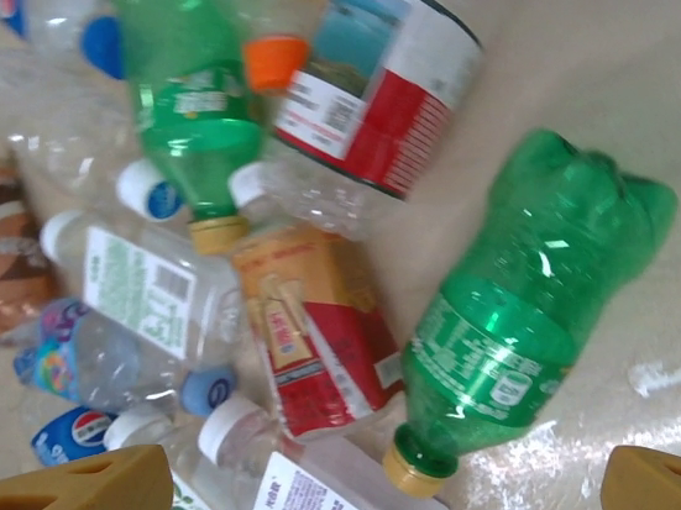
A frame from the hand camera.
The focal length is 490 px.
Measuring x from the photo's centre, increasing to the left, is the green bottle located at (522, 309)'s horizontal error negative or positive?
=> negative
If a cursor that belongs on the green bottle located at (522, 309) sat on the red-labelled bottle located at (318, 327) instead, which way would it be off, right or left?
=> left
